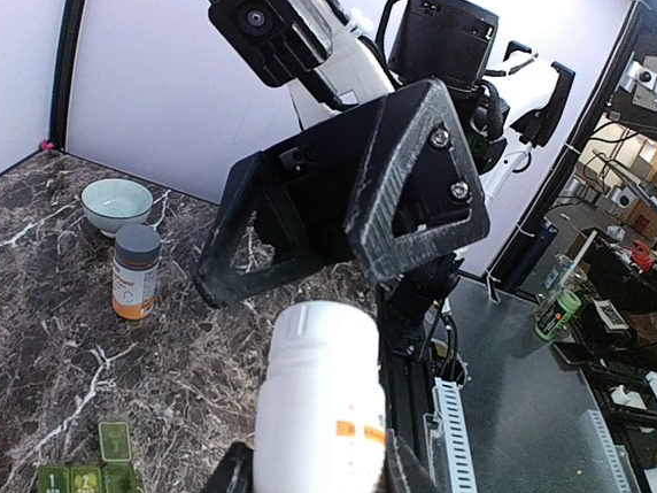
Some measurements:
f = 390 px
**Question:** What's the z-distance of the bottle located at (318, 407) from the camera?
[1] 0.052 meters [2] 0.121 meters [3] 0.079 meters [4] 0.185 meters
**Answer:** [3]

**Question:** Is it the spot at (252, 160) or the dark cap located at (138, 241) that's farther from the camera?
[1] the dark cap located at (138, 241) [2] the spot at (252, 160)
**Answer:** [1]

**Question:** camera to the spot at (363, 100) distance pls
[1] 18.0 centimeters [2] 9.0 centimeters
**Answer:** [1]

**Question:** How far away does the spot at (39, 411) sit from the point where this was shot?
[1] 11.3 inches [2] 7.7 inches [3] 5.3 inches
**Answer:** [1]

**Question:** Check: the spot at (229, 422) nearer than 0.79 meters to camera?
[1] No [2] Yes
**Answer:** [2]

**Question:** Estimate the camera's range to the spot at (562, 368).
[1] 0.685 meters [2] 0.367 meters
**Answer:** [1]

